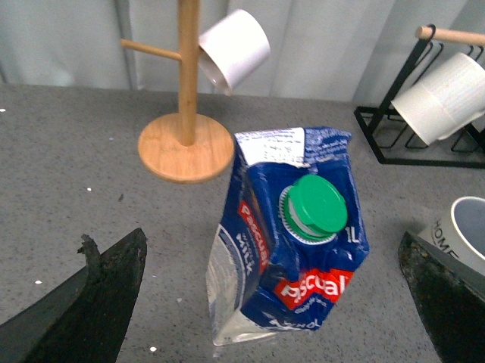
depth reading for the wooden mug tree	41.0 cm
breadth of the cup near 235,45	8.6 cm
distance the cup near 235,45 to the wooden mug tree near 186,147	14.8 cm
